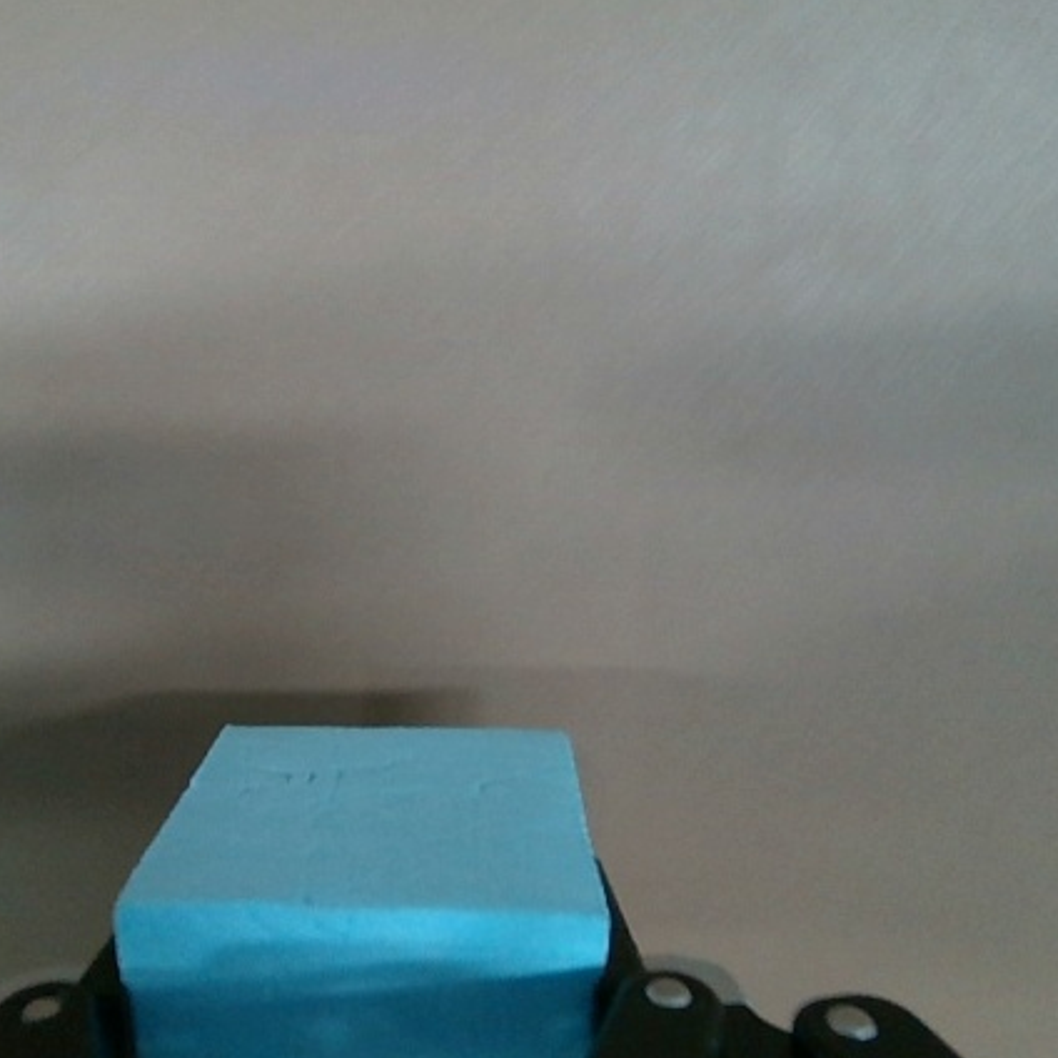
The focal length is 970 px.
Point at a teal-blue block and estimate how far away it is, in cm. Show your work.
Position in the image: (365, 924)
Opposite edges: (118, 933), (607, 933)
Size in the image = 607 - 118 = 489 px
True size ≈ 5.8 cm
Distance = focal length * true size / size in the image = 970 * 5.8 / 489 = 11.5 cm
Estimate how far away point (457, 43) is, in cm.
18.8
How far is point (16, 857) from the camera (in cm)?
22.7
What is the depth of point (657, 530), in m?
0.208
